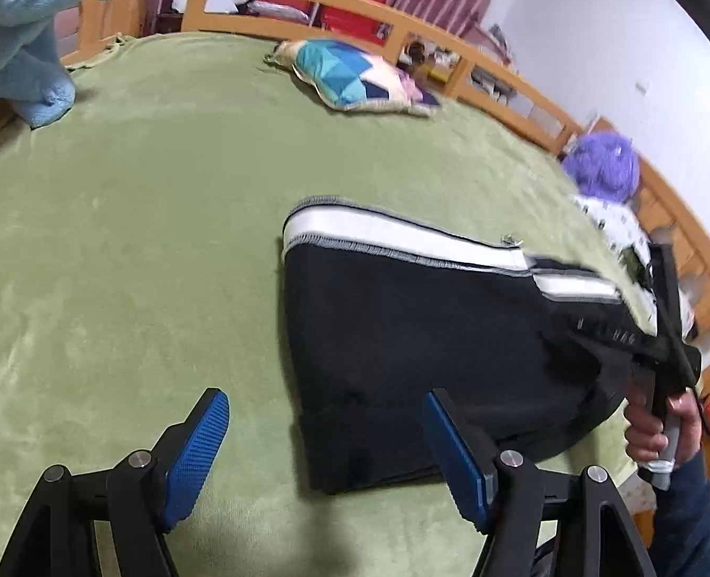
How far into the scene is pixel <137, 369>, counting from the camera? Somewhere near 0.170m.
depth of pixel <102, 283> About 0.195m.
what is distance of pixel <378, 524> to the camera Somewhere near 0.169m.
Please determine whether pixel <556, 438> is closer to the camera than pixel <221, 458>. Reply YES or NO. NO.
